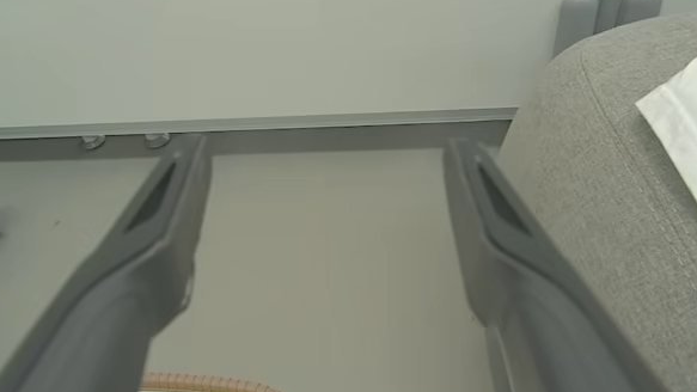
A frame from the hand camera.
Q1. Is pixel (138, 13) farther from the camera than pixel (44, 188), or is it the other way around?
A1. Pixel (44, 188).

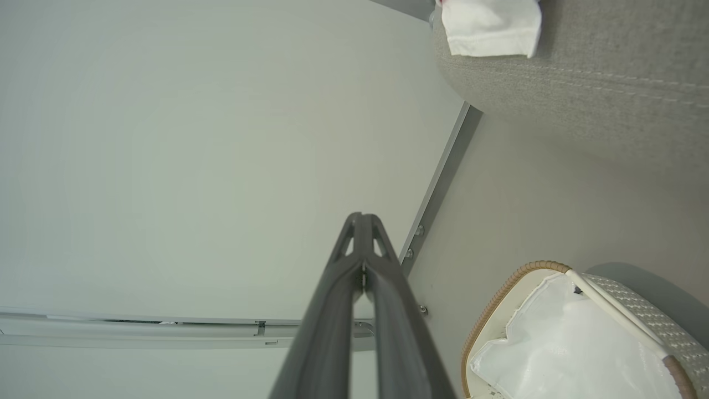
Q2. Is pixel (644, 362) farther from the camera than pixel (550, 383), or is it the other way around?
A2. Pixel (550, 383).

